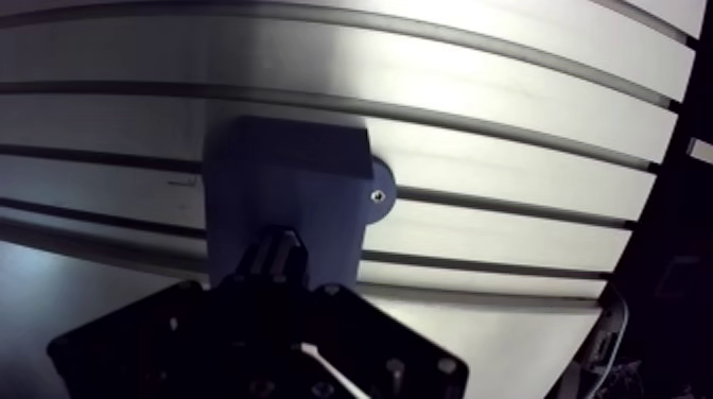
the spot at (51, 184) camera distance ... 246 millimetres.
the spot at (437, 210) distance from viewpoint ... 258 millimetres.
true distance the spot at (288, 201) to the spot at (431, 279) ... 149 millimetres.
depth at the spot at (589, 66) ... 209 millimetres.
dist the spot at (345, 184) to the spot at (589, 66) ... 173 millimetres.
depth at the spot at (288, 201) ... 176 millimetres.
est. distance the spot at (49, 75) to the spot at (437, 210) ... 279 millimetres.
